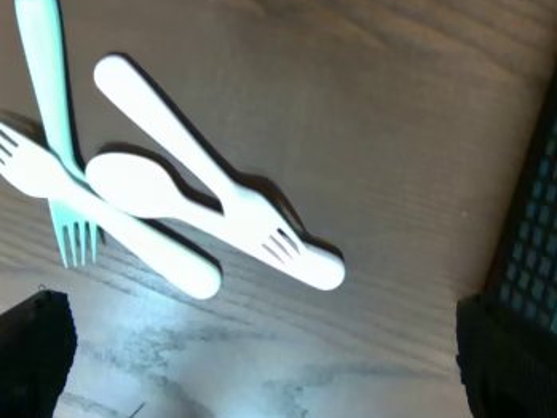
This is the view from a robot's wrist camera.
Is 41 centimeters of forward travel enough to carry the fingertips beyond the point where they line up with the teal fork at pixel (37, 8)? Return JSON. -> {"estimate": true}
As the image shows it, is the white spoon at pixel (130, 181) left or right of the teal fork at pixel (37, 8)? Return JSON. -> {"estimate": "right"}
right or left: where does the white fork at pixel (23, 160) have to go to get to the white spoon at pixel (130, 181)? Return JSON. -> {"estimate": "right"}
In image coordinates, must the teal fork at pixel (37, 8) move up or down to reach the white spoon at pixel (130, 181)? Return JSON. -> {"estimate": "down"}
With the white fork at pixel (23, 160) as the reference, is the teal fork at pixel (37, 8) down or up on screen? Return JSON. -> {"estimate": "up"}
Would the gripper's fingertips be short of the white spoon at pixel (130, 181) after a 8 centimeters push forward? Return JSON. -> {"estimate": true}
